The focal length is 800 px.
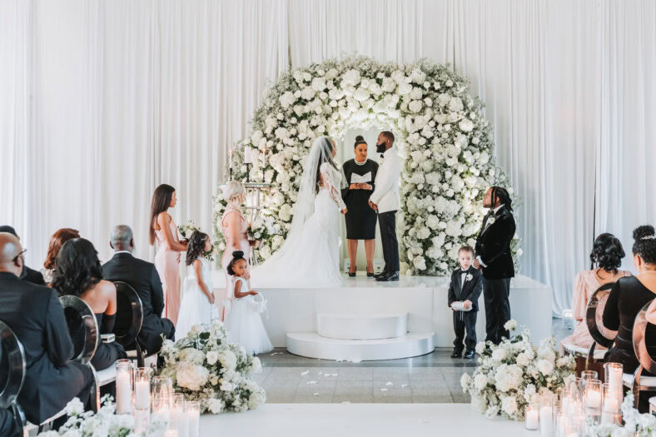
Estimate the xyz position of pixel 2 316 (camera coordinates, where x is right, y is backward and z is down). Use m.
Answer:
(-1.65, -4.16, 0.50)

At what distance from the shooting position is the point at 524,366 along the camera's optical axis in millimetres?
5676

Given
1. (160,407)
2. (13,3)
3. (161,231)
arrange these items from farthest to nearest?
(13,3)
(161,231)
(160,407)

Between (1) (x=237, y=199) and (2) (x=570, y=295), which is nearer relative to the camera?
(1) (x=237, y=199)

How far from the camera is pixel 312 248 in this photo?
9211 millimetres

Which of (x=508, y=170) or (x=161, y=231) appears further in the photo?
(x=508, y=170)

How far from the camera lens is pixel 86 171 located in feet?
38.4

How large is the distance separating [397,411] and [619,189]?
6.62 metres

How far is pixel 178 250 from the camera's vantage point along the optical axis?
8121mm

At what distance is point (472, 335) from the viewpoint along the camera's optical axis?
8093 mm

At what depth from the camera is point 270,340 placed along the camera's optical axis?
890 centimetres

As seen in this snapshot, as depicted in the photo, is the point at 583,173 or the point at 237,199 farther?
the point at 583,173

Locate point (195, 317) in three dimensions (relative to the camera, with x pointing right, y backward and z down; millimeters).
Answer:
(-1308, -7979, 977)

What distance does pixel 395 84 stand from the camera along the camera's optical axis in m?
11.0

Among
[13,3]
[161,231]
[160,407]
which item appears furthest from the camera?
[13,3]

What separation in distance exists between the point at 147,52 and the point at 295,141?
2640 mm

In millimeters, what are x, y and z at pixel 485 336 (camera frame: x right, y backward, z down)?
(1688, -8531, 1265)

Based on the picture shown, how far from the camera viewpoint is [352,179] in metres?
10.6

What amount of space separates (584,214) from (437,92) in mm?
2843

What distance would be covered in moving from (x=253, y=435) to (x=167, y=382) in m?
0.98

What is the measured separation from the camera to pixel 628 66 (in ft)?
36.9

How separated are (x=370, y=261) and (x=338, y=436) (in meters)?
5.29

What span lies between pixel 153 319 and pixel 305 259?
3.20 metres
